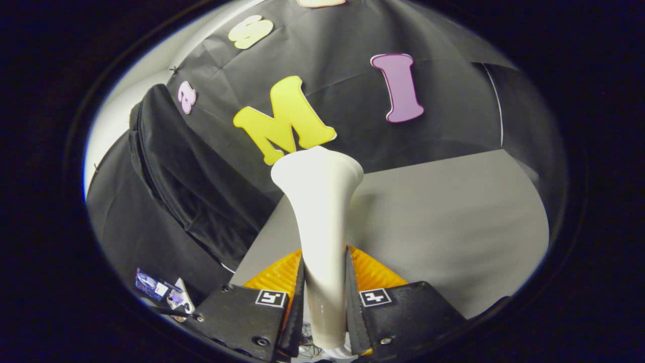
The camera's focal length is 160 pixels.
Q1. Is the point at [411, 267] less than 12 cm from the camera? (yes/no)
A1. No

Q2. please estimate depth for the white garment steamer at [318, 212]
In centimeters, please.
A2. 13.2 cm

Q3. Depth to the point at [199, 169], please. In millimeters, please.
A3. 236 mm

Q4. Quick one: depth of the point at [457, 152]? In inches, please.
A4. 19.6 in

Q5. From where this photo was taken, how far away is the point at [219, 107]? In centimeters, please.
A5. 50.2 cm

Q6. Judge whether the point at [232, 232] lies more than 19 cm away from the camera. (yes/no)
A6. Yes

